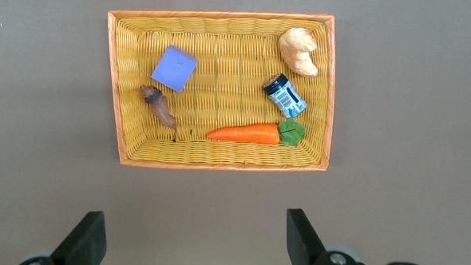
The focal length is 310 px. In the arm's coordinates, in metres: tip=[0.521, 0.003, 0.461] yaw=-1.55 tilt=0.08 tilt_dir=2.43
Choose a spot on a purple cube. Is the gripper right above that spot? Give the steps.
Purple cube: at (176, 68)
Spot straight below the gripper: (221, 92)
Error right in the picture ~ -0.078 m
Error up in the picture ~ 0.052 m
Picture right, in the arm's axes = (cos(yaw), sin(yaw)) = (cos(-1.55), sin(-1.55)) = (0.021, -1.000)
Picture up, in the arm's axes = (-sin(yaw), cos(yaw)) = (1.000, 0.021)
Move = error right * picture right + error up * picture up = -0.078 * (0.021, -1.000) + 0.052 * (1.000, 0.021) = (0.050, 0.079) m
New position = tip + move = (0.521, 0.003) + (0.050, 0.079) = (0.571, 0.082) m
Length of the move = sqrt(0.050**2 + 0.079**2) = 0.093 m
Lined up (within 0.02 m)? 0.093 >= 0.02, so no
